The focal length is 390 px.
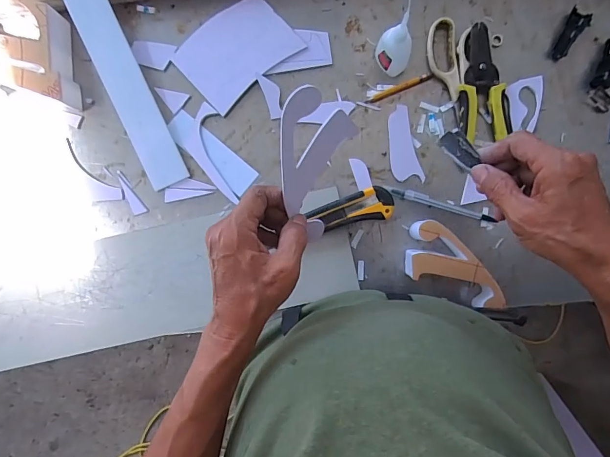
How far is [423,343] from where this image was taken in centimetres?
29.1

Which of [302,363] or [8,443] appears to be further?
[8,443]

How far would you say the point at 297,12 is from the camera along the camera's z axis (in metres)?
0.50

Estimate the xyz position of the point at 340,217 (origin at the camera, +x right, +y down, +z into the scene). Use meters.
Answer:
(0.045, -0.014, 0.476)

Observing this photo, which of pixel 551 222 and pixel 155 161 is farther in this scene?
pixel 155 161

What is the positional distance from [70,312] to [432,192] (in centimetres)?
48.9

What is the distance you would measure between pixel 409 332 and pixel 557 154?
0.565 feet

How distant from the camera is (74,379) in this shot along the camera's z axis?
131.3 centimetres

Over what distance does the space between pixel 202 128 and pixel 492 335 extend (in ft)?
1.36

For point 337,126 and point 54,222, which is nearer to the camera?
point 337,126

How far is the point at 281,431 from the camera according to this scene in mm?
276

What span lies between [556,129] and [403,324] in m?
0.35

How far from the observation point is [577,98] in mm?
473

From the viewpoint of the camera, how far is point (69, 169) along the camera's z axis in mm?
512

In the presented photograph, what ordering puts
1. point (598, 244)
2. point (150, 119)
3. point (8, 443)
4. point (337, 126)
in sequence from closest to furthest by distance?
point (598, 244) < point (337, 126) < point (150, 119) < point (8, 443)

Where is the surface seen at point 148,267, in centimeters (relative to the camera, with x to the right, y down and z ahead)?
(-20.0, 5.1, 50.8)

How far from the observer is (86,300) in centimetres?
51.3

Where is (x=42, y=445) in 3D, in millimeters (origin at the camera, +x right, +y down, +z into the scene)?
(-855, 709, 1308)

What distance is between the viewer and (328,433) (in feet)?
0.84

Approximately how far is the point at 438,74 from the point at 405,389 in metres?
0.38

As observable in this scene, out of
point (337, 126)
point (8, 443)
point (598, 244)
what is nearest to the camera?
point (598, 244)

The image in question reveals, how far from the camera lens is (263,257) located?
0.32 m

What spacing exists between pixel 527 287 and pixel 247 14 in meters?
0.50
